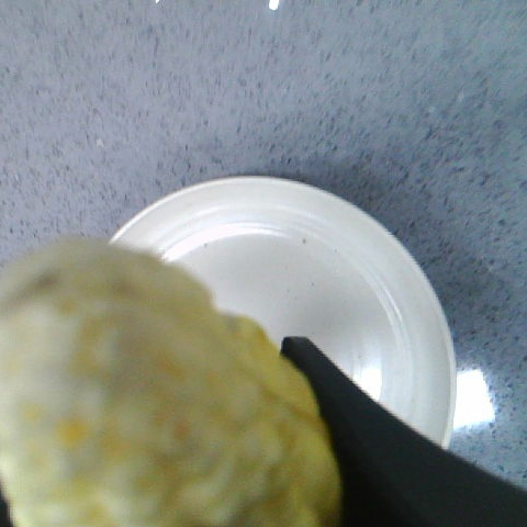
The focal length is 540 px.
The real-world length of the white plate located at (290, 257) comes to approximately 158 millimeters.
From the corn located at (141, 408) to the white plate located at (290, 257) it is 242 millimeters.
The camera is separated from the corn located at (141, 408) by 66 millimeters.
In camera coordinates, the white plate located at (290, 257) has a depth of 300 millimeters.
